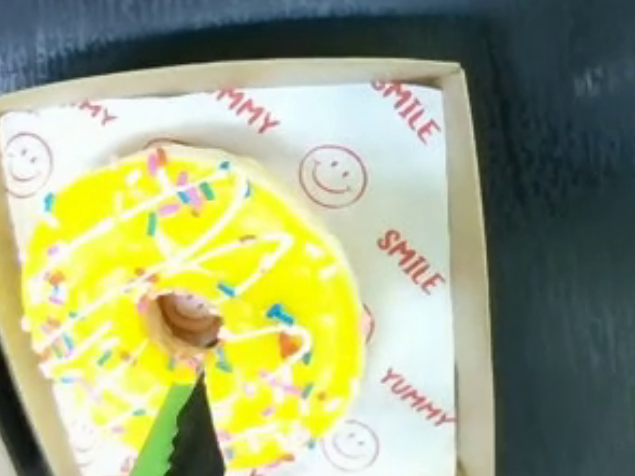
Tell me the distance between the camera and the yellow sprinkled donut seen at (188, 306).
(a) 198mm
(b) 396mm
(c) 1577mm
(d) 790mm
a
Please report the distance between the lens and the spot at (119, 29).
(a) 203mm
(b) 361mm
a
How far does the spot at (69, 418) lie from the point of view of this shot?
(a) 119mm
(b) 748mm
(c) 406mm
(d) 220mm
d
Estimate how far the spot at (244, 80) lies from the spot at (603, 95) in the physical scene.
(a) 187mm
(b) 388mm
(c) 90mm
c
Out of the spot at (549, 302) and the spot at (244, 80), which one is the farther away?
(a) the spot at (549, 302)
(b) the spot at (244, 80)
a
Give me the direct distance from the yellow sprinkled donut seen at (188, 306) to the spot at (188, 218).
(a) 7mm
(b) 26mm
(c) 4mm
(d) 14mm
b
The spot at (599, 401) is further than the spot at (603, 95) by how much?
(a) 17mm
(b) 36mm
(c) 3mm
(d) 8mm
b
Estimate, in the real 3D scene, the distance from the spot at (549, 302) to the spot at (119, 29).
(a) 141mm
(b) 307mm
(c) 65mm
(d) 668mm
a
